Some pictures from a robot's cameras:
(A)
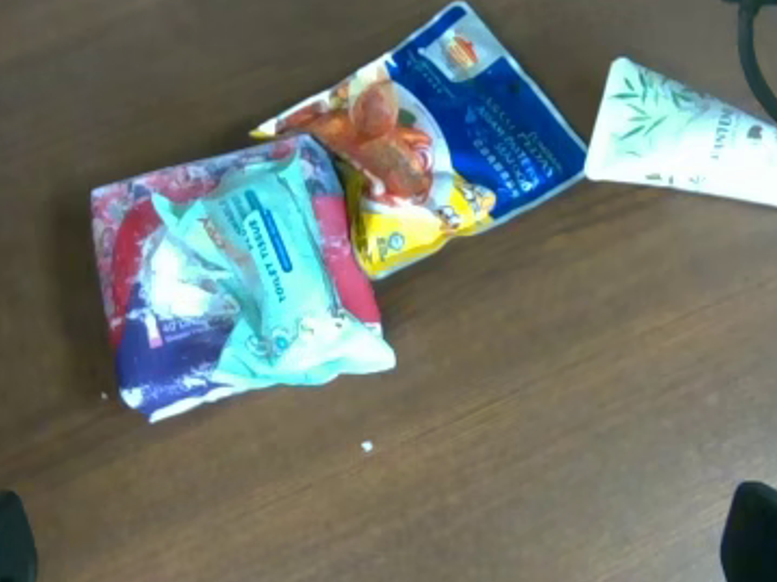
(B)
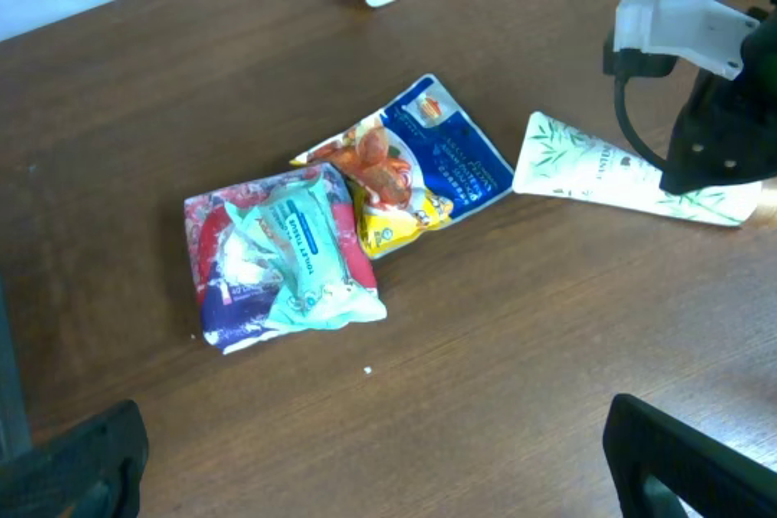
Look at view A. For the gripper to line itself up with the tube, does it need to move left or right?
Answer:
right
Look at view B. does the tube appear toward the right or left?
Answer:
right
